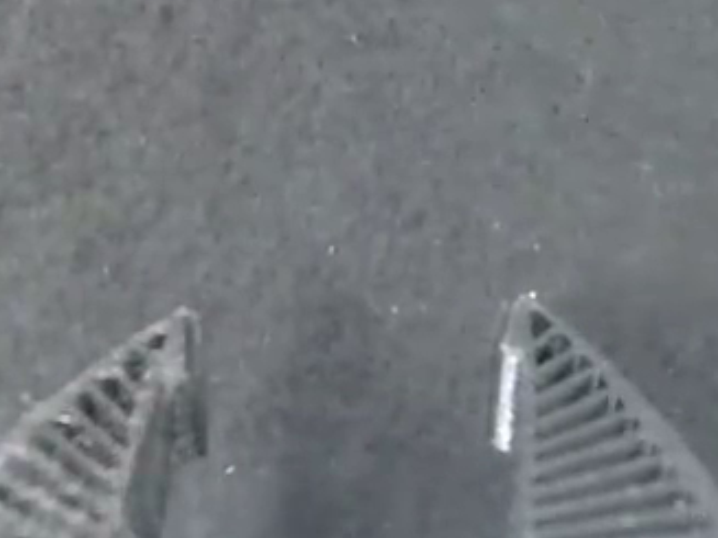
Q: Give the depth of point (457,113) relative to the camera. Answer in inches. Reply in plain English.
A: The camera sees point (457,113) at a depth of 6.3 inches.
Q: From point (12,29), how far is point (290,488) (inches)? Reply in plain English.
A: The distance from point (12,29) to point (290,488) is 3.3 inches.
Q: Point (12,29) is less than 10 inches from camera, true?
A: Yes.
Q: If I'm looking through this camera, how far away is point (124,532) (inches)? Reply in plain English.
A: Point (124,532) lies at roughly 3.9 inches from the camera.
